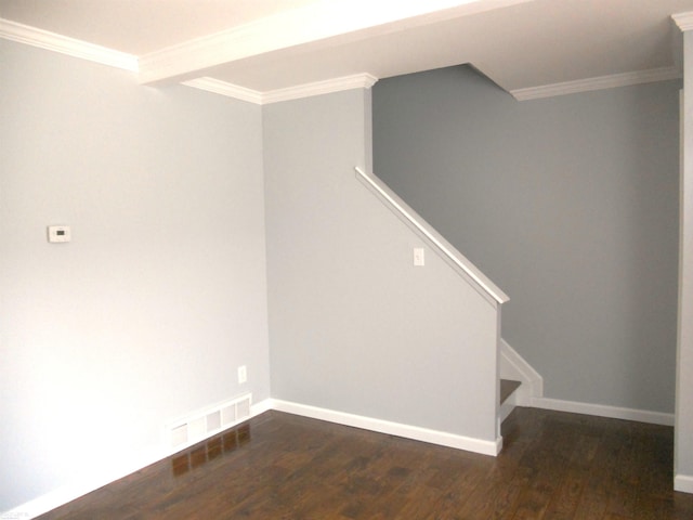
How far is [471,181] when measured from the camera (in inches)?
159

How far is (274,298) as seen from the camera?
382 cm

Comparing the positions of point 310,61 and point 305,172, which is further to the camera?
point 305,172

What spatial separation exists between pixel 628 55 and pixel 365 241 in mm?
1859

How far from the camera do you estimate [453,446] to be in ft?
10.4

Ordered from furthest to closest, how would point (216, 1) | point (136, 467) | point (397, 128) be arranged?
point (397, 128)
point (136, 467)
point (216, 1)

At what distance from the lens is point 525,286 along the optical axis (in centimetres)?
386

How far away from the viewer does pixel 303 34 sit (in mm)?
2328

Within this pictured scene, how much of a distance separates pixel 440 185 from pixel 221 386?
2.24 m

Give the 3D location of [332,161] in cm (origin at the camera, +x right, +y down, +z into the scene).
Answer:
(-9, -65, 351)

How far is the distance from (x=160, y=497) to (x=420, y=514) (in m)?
1.31

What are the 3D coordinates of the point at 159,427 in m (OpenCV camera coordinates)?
(-1.10, 0.98, 3.08)

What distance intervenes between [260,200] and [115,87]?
1252mm

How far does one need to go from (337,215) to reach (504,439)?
5.82 ft

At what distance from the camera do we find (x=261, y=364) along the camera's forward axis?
12.5ft

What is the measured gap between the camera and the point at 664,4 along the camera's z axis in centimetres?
227

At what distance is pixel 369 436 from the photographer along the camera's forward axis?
3.38 metres

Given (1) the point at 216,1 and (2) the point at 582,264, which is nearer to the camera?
(1) the point at 216,1

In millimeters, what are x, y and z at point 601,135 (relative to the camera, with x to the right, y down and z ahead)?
(1710, -832, 3525)

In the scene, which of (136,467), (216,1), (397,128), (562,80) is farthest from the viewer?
(397,128)

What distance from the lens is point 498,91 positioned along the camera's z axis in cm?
386

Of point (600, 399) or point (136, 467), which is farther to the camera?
point (600, 399)

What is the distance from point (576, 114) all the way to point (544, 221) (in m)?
0.76
